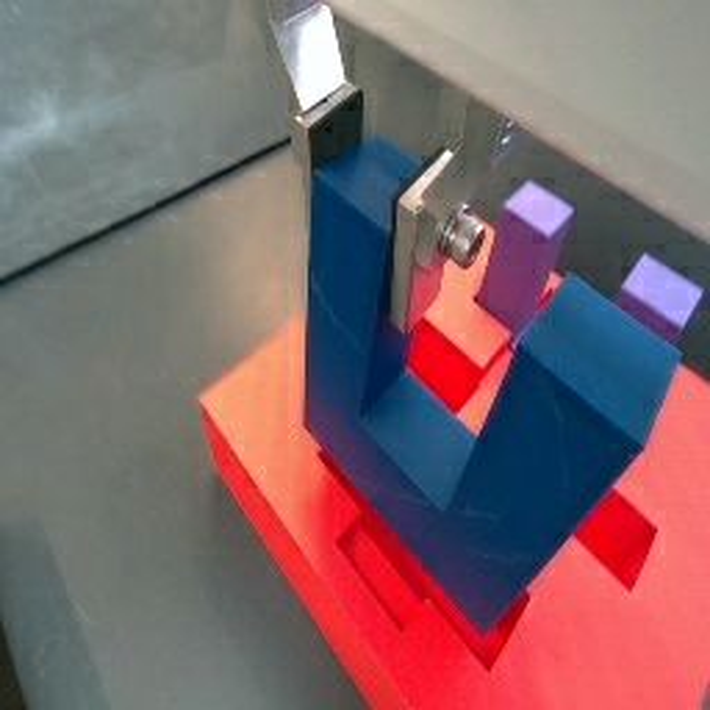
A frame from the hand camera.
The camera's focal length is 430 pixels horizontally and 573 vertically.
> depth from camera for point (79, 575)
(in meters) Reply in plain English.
Along the camera's viewing axis, point (79, 575) is 0.233m out.
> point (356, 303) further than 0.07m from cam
Yes.
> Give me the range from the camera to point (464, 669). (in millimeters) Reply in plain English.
From where the picture was taken, point (464, 669) is about 171mm away.
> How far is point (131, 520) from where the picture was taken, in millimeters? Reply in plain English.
Measured from the camera, point (131, 520) is 251mm away.
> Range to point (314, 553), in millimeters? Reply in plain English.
Point (314, 553) appears at a camera distance of 192mm.
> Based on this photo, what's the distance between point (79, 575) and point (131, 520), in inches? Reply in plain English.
From point (79, 575) to point (131, 520) it is 1.3in.
